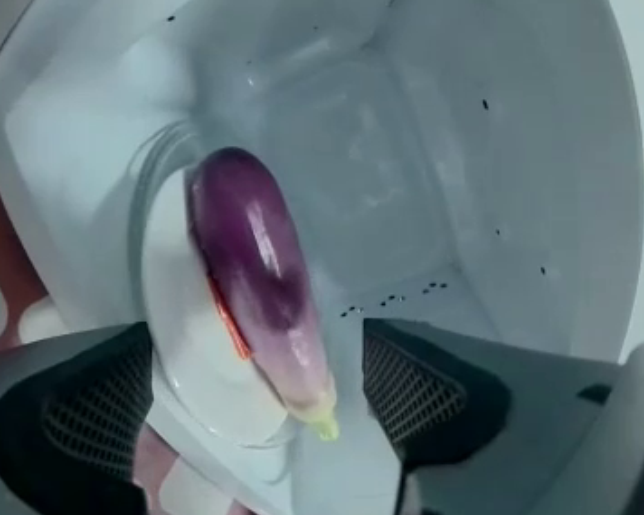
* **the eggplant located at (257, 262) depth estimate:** 11.2 cm
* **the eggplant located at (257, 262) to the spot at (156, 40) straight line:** 12.1 cm
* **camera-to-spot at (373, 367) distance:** 9.2 cm
